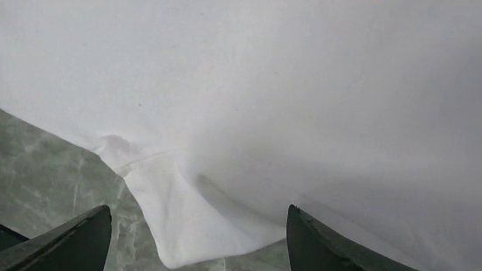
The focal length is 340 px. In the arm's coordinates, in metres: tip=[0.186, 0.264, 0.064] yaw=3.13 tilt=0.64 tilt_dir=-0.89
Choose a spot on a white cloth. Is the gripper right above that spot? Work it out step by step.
White cloth: at (242, 93)
Spot straight below the gripper: (240, 173)
Offset right in the image ~ 0.000 m
Offset up in the image ~ 0.044 m
Image right, in the arm's axes = (cos(yaw), sin(yaw)) = (cos(3.13), sin(3.13)) = (-1.000, 0.012)
Image up, in the arm's axes = (-sin(yaw), cos(yaw)) = (-0.012, -1.000)
Move = offset right * image right + offset up * image up = 0.000 * (-1.000, 0.012) + 0.044 * (-0.012, -1.000) = (-0.001, -0.044) m
Goal = tip + move = (0.186, 0.264) + (-0.001, -0.044) = (0.185, 0.220) m
Length of the move = sqrt((-0.001)**2 + (-0.044)**2) = 0.044 m
Lined up (within 0.02 m)? 0.044 >= 0.02, so no
